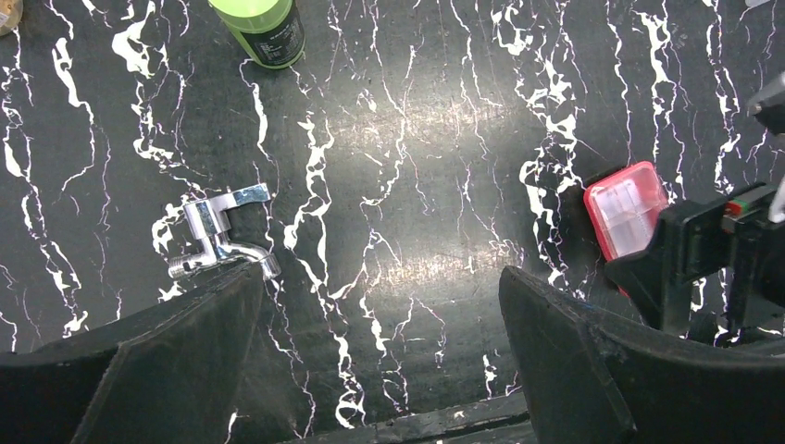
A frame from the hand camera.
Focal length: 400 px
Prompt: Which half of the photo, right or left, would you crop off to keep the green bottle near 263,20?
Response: right

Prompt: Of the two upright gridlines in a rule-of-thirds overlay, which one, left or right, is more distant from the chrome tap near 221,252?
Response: right

